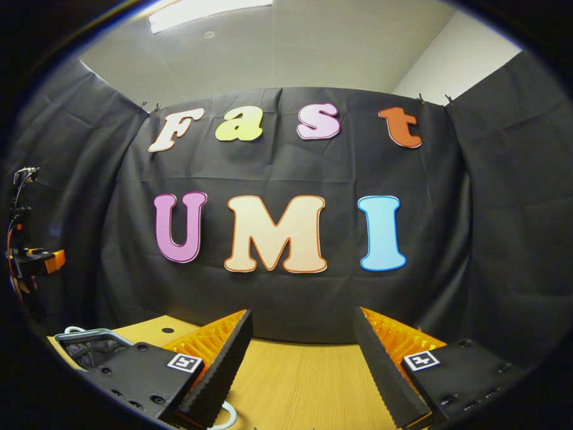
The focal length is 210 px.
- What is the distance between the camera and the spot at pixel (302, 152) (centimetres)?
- About 38.6 cm.
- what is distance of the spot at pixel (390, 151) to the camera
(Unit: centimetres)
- About 36.9 cm.
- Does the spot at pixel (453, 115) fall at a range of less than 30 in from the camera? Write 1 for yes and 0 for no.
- 1
